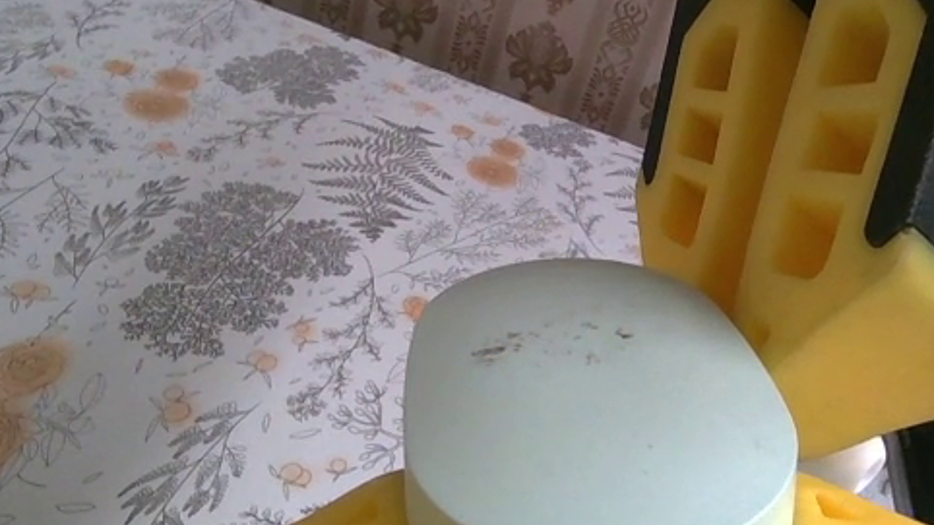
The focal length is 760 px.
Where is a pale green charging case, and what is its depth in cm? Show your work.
Pixel: (601, 427)
Edges: (405, 483), (793, 483)
Span in the image = 793 - 405 = 388 px
True span ≈ 3.4 cm
Distance from the camera = focal length × true span / span in the image = 760 × 3.4 / 388 = 6.7 cm
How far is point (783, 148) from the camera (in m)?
0.099
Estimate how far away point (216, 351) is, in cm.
37.2
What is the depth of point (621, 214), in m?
0.596
